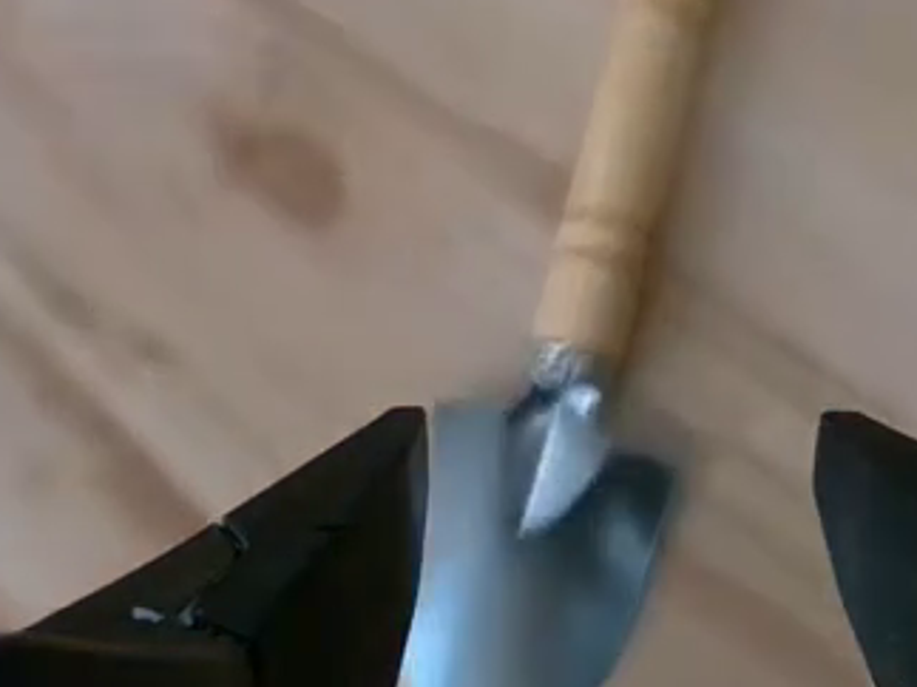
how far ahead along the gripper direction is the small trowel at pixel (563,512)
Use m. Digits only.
0.054
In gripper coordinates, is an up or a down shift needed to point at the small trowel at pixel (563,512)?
down
